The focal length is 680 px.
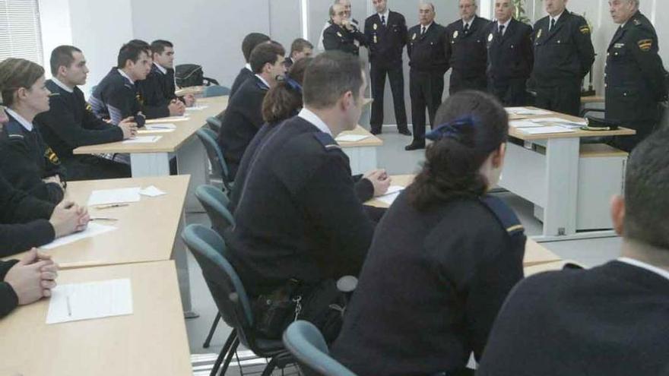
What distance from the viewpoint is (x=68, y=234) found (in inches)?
96.5

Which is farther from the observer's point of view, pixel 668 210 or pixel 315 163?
pixel 315 163

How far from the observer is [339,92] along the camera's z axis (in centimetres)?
242

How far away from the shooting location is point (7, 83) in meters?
3.22

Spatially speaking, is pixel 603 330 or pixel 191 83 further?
pixel 191 83

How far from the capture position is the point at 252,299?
2256 millimetres

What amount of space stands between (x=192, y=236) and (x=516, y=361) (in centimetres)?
135

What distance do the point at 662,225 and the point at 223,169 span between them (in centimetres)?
340

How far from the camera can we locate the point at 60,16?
27.7ft

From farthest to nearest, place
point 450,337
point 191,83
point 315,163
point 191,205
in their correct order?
point 191,83, point 191,205, point 315,163, point 450,337

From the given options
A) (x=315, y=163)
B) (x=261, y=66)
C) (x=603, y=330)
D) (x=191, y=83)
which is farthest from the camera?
(x=191, y=83)

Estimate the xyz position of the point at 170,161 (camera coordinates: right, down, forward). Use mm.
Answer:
(-1384, -225, 5770)

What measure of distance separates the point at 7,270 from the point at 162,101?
16.0ft

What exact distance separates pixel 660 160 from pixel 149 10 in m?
9.25

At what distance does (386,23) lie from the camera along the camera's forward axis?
887cm

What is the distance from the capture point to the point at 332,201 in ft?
6.95

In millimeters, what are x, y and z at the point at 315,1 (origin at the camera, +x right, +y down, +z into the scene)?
(-256, -2563, 9398)

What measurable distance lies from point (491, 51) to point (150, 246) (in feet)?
18.4

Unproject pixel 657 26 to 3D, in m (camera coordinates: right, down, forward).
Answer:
(2.87, -1.44, 6.08)

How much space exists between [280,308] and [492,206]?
940 millimetres

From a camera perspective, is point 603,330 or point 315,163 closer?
point 603,330

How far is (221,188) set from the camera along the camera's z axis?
15.4ft

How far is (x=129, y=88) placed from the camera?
5.52m
